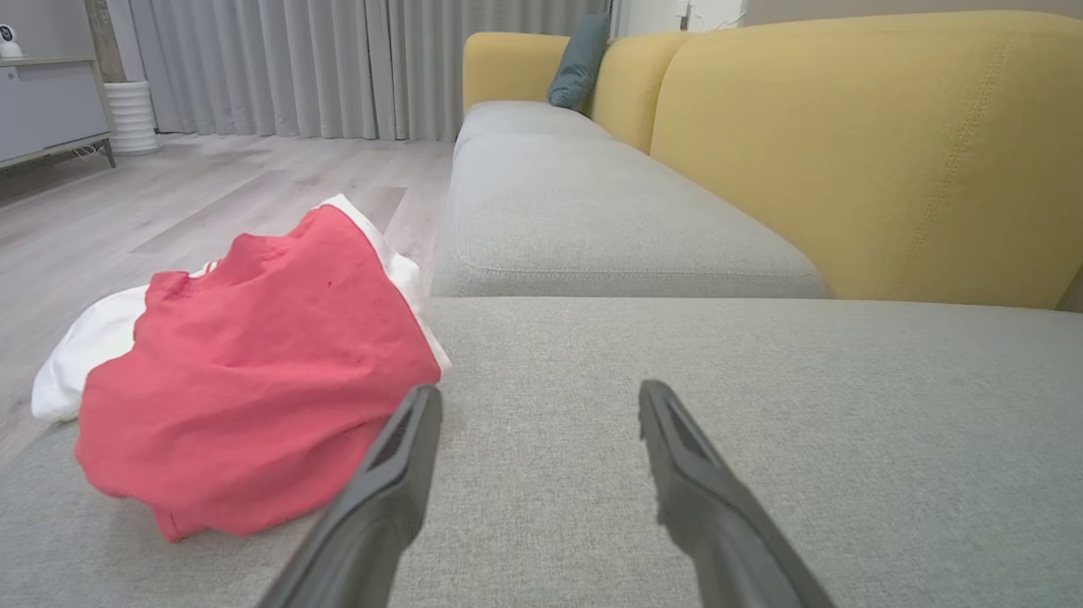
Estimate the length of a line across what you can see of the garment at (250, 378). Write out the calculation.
Real span: about 16.8 cm
Endpoints: (142, 501), (377, 236)
Span in pixels = sqrt((377 - 142)^2 + (501 - 236)^2) = 354 px
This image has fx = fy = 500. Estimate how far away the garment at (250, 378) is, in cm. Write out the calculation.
Distance = focal length * real span / span in pixels = 500 * 16.8 / 354 = 23.7 cm
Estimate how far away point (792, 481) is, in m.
0.266
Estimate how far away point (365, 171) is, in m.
2.605
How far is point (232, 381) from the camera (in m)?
0.222
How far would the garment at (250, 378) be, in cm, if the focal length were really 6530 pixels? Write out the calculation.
Distance = focal length * real span / span in pixels = 6530 * 16.8 / 354 = 309.9 cm
